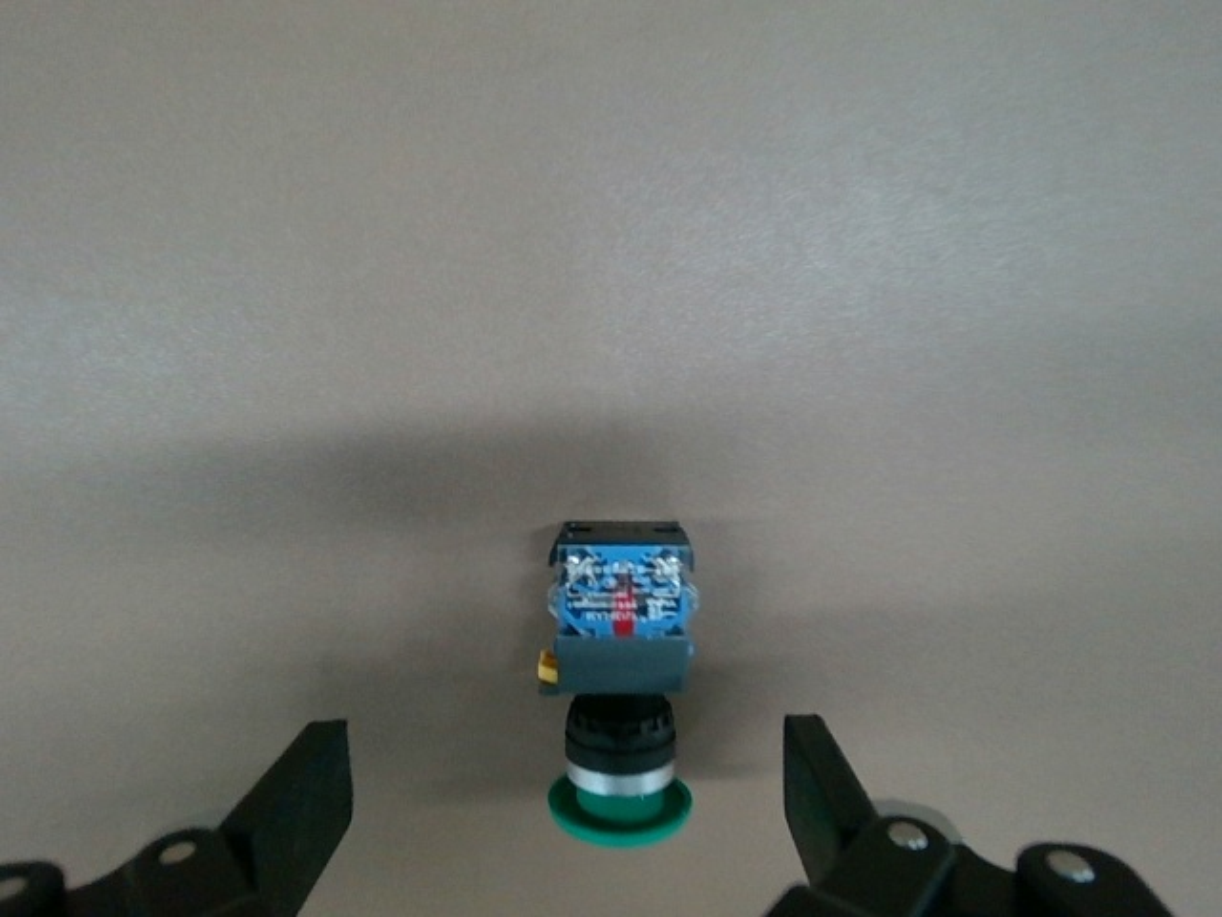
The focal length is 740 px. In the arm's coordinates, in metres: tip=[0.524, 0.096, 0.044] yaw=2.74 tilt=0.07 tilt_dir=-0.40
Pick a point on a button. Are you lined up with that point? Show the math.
Button: at (615, 633)
Spot straight below the gripper: (575, 696)
Error right in the image ≈ 0.010 m
Error up in the image ≈ 0.016 m
Image right, in the arm's axes = (cos(yaw), sin(yaw)) = (cos(2.74), sin(2.74)) = (-0.920, 0.391)
Image up, in the arm's axes = (-sin(yaw), cos(yaw)) = (-0.391, -0.920)
Move = error right * image right + error up * image up = 0.010 * (-0.920, 0.391) + 0.016 * (-0.391, -0.920) = (-0.015, -0.011) m
Target = tip + move = (0.524, 0.096) + (-0.015, -0.011) = (0.509, 0.085) m
Length of the move = sqrt((-0.015)^2 + (-0.011)^2) = 0.019 m
Lined up (within 0.02 m)? 0.019 < 0.02, so yes
